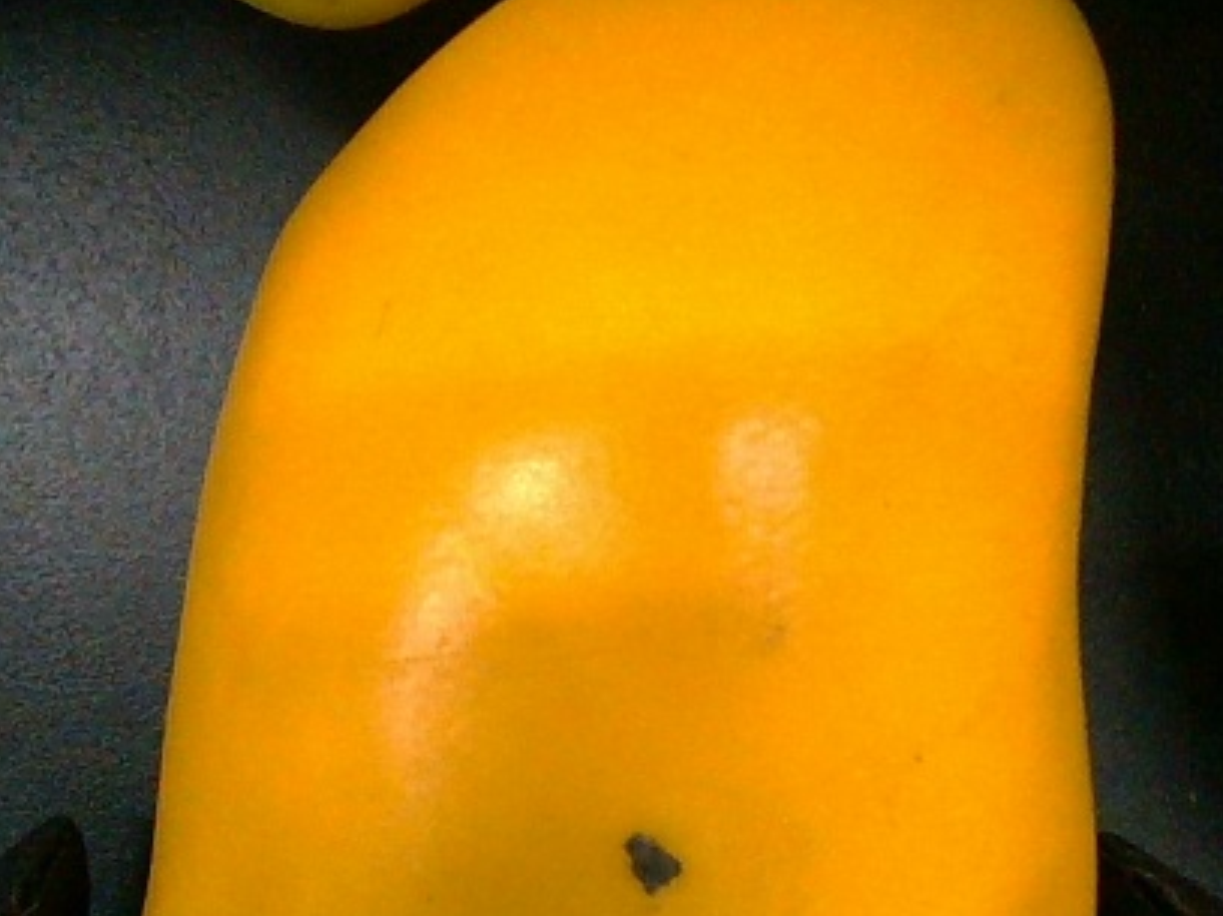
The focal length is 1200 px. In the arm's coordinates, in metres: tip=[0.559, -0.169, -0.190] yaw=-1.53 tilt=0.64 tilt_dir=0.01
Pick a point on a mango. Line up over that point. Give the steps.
Mango: pixel (632, 560)
Spot straight below the gripper: (571, 871)
Gap right in the image ≈ -0.001 m
Gap up in the image ≈ 0.020 m
Image right, in the arm's axes = (cos(yaw), sin(yaw)) = (cos(-1.53), sin(-1.53)) = (0.041, -0.999)
Image up, in the arm's axes = (-sin(yaw), cos(yaw)) = (0.999, 0.041)
Move = gap right × image right + gap up × image up = -0.001 × (0.041, -0.999) + 0.020 × (0.999, 0.041) = (0.020, 0.002) m
Target = tip + move = (0.559, -0.169) + (0.020, 0.002) = (0.579, -0.167) m
Length of the move = √(0.020² + 0.002²) = 0.02010 m
Lined up to begin with (within 0.02 m)? 0.02010 ≥ 0.02, so no
